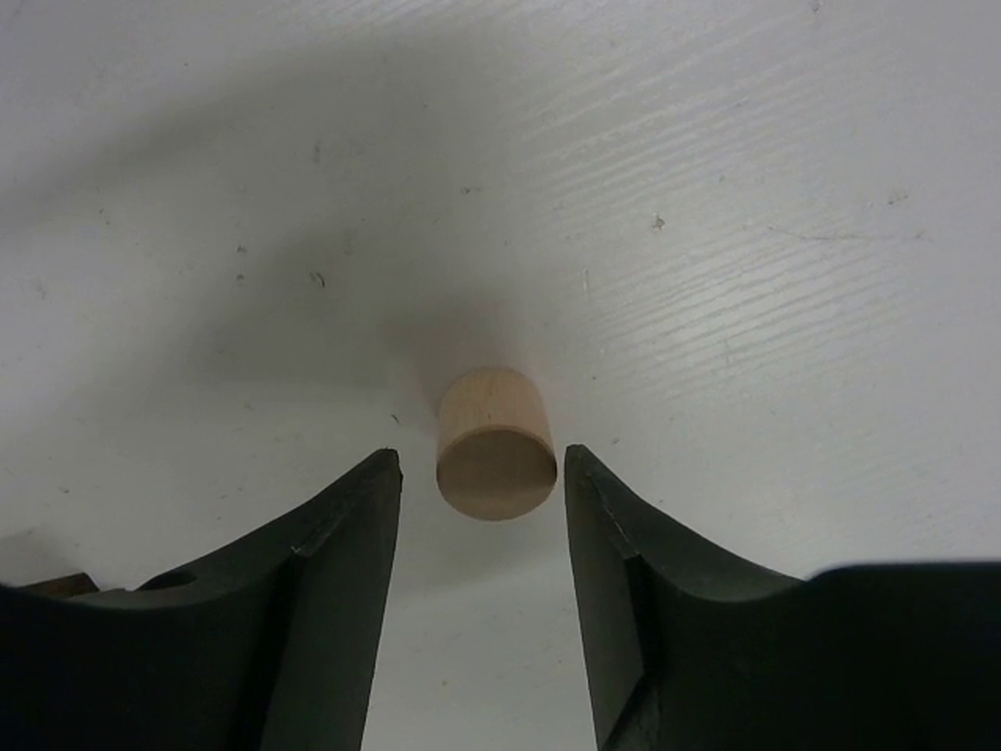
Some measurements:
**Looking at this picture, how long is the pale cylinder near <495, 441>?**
4.0cm

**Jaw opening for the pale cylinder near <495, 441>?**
2.7cm

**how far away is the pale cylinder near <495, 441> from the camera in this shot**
14.4cm

